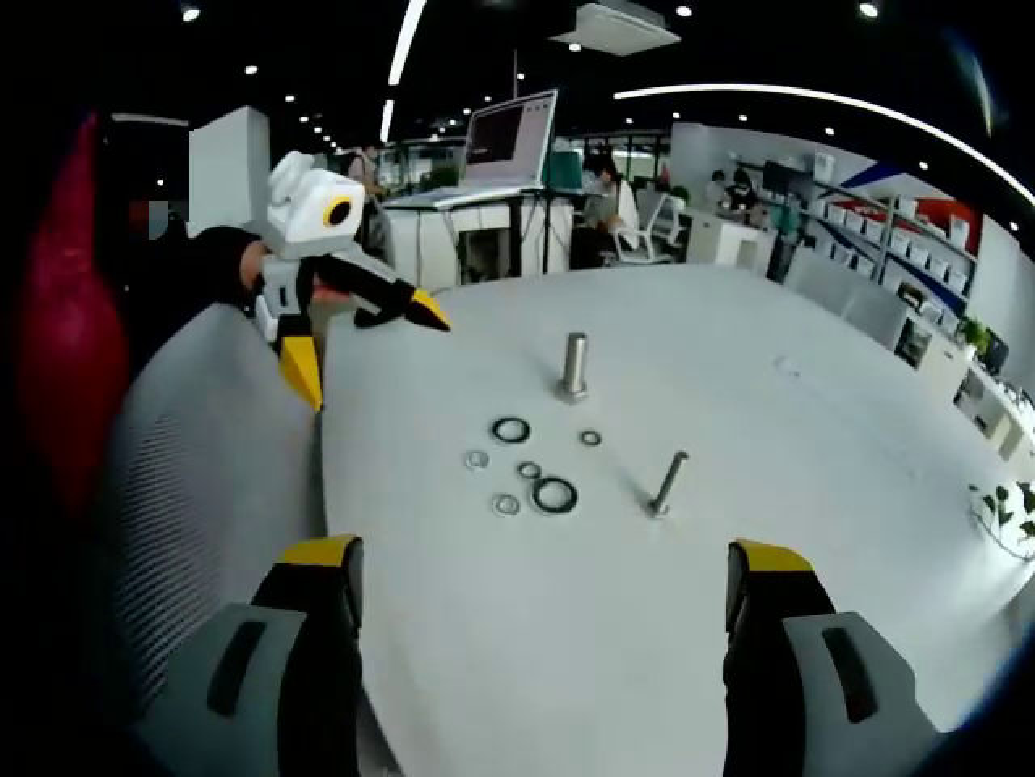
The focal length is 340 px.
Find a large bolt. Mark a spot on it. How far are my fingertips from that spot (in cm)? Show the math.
Where the fingertips would meet: at (540, 552), depth ≈ 12.5 cm
Large bolt: at (573, 389), depth ≈ 32.4 cm
Forward = object depth − fingertip depth = 32.4 − 12.5 = 19.9 cm
Right of the fingertips ≈ 3.6 cm
Down from the fingertips ≈ -6.7 cm
Total distance = √(forward² + right² + down²) = √(19.9² + 3.6² + (-6.7)²) = 21.3 cm
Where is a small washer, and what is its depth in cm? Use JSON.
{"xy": [502, 433], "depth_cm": 29.8}
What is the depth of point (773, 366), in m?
0.413
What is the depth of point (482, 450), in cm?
28.1
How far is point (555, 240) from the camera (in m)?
2.085
